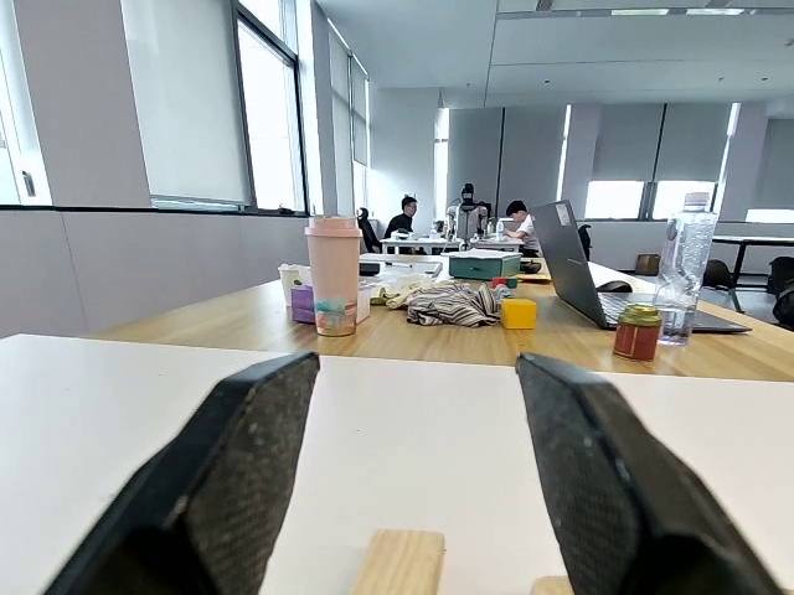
(1) If a vertical crop line were drawn between the bottle at (690, 228) and the cup, which side, right or left, should you keep to retain the bottle at (690, 228)?
Solution: right
(2) Were the cup swapped with the bottle at (690, 228), would the cup move toward the right side of the frame?
Solution: yes
(3) Which half of a non-mirrored copy of this photo contains the laptop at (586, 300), right or left?
Solution: right
(4) Which way, right or left, should you tell someone standing in front of the camera and facing it to turn so the laptop is straight ahead?
Solution: left
